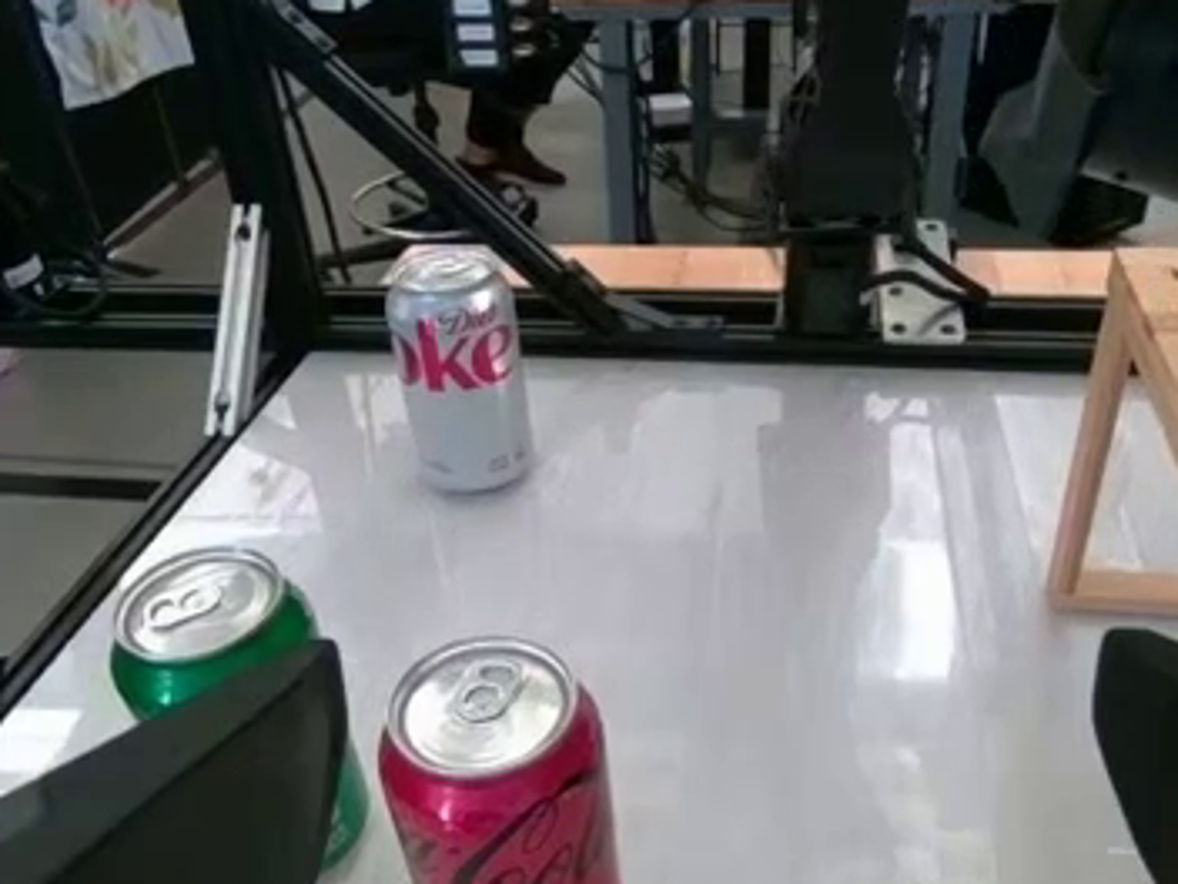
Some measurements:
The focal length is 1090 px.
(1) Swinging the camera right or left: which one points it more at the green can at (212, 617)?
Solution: left
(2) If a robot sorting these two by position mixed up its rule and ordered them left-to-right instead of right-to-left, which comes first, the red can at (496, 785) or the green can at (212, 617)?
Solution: the green can
